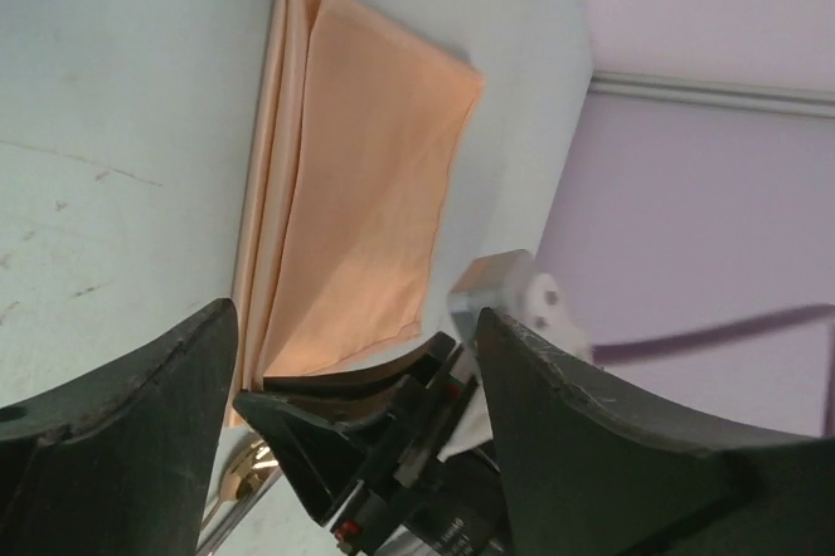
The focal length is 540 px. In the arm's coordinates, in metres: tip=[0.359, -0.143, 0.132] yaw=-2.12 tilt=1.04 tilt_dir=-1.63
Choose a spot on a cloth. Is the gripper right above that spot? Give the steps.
Cloth: pixel (369, 97)
Where the gripper would land: (91, 224)
Gap right in the picture: about 0.189 m
Gap up in the picture: about 0.021 m
Picture right, in the arm's axes = (cos(yaw), sin(yaw)) = (cos(-2.12), sin(-2.12)) = (-0.522, -0.853)
Picture up, in the arm's axes = (-sin(yaw), cos(yaw)) = (0.853, -0.522)
Move = gap right * picture right + gap up * picture up = 0.189 * (-0.522, -0.853) + 0.021 * (0.853, -0.522) = (-0.081, -0.172) m
New position = tip + move = (0.359, -0.143) + (-0.081, -0.172) = (0.278, -0.315) m
Distance to move = sqrt((-0.081)^2 + (-0.172)^2) = 0.190 m
Lined up (within 0.02 m)? 0.190 >= 0.02, so no
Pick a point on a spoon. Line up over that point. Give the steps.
Spoon: pixel (251, 467)
Where the gripper would land: (91, 224)
Gap right in the picture: about 0.056 m
Gap up in the picture: about -0.182 m
Picture right, in the arm's axes = (cos(yaw), sin(yaw)) = (cos(-2.12), sin(-2.12)) = (-0.522, -0.853)
Picture up, in the arm's axes = (-sin(yaw), cos(yaw)) = (0.853, -0.522)
Move = gap right * picture right + gap up * picture up = 0.056 * (-0.522, -0.853) + (-0.182) * (0.853, -0.522) = (-0.184, 0.047) m
New position = tip + move = (0.359, -0.143) + (-0.184, 0.047) = (0.175, -0.096) m
Distance to move = sqrt((-0.184)^2 + 0.047^2) = 0.190 m
Lined up before moving (within 0.02 m)? 0.190 >= 0.02, so no
